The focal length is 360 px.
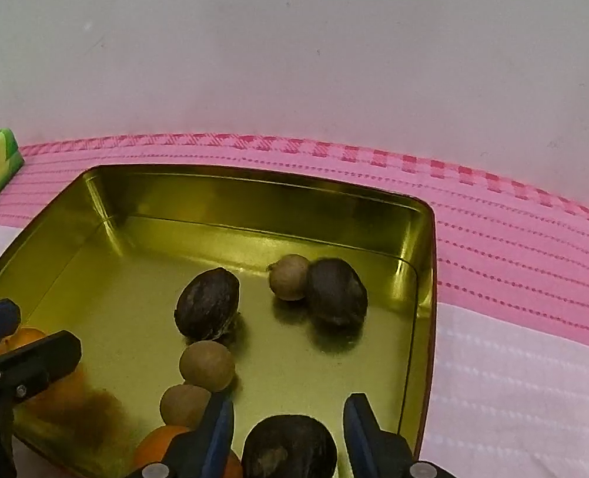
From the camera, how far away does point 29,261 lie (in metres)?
0.188

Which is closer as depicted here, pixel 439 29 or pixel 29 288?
pixel 29 288

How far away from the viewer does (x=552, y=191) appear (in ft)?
0.902

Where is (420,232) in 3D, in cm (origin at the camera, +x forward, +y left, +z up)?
(18.7, -6.7, 0.5)

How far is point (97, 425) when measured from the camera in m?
0.140

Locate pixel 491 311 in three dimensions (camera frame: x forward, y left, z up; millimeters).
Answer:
(187, -116, -38)

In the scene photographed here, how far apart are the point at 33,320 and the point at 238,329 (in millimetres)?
142

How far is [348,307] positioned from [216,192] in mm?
113

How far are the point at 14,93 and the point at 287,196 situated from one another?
459 millimetres

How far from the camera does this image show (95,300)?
0.200 meters

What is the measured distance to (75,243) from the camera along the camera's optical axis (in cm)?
23.0

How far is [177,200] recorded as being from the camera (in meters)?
0.238

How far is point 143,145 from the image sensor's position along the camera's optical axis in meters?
0.352

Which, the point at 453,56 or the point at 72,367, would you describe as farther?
the point at 453,56

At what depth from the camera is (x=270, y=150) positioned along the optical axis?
1.049ft

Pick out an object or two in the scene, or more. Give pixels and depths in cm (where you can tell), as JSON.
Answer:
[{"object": "pink cloth", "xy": [555, 288], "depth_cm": 19.8}, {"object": "dark fruit", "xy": [290, 464], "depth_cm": 10.4}, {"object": "golden tin tray", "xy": [425, 323]}]

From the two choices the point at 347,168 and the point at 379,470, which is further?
the point at 347,168

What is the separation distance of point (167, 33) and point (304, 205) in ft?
0.769
